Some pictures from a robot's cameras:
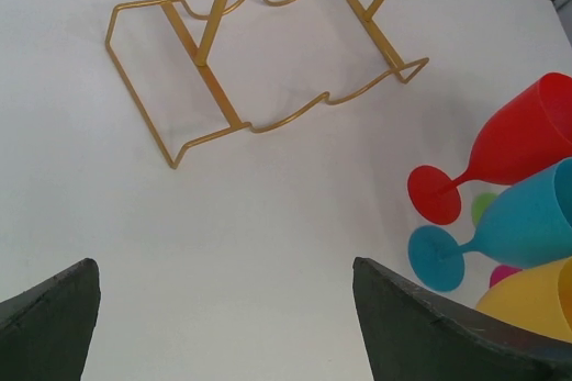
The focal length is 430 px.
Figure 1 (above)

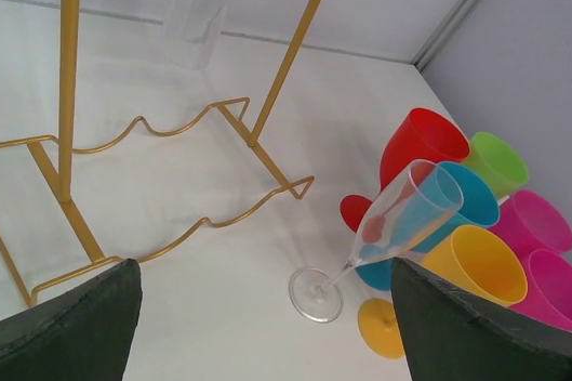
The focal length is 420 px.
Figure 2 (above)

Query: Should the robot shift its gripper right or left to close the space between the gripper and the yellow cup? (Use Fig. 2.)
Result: right
